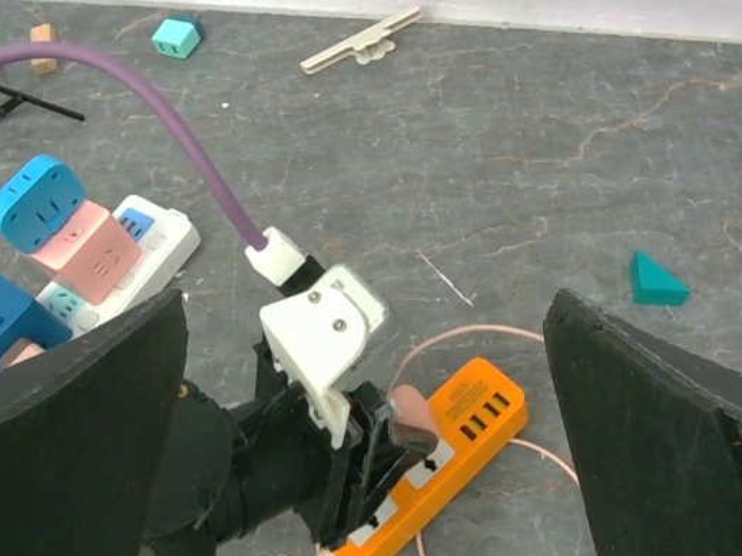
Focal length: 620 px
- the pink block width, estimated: 0.061 metres
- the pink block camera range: 0.470 metres
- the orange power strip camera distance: 0.416 metres
